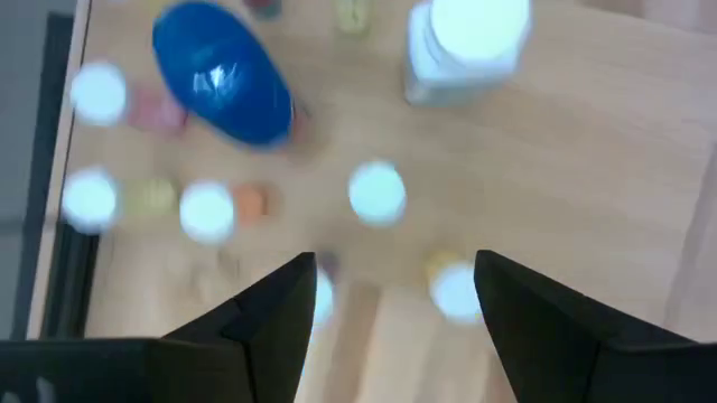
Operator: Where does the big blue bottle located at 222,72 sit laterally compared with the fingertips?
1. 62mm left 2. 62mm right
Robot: 1.
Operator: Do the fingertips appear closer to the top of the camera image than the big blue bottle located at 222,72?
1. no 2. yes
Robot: 1.
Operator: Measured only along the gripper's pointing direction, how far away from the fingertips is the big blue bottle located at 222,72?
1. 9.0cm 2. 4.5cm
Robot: 2.
